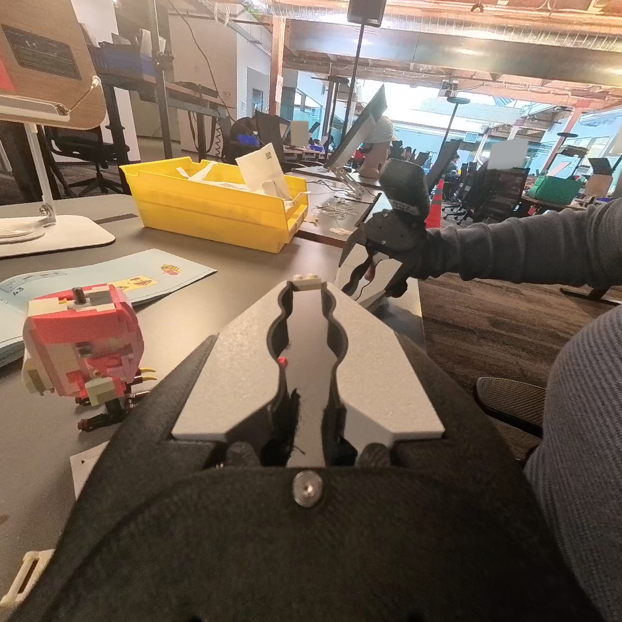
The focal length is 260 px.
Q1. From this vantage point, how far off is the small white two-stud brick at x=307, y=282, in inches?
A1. 5.5

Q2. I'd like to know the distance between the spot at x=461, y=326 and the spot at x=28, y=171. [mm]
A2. 3520

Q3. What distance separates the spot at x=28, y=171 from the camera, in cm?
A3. 211.2

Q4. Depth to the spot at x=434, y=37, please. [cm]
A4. 432.7

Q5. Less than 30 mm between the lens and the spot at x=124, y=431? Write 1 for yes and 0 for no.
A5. 0

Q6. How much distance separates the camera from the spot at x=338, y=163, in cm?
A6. 105.4

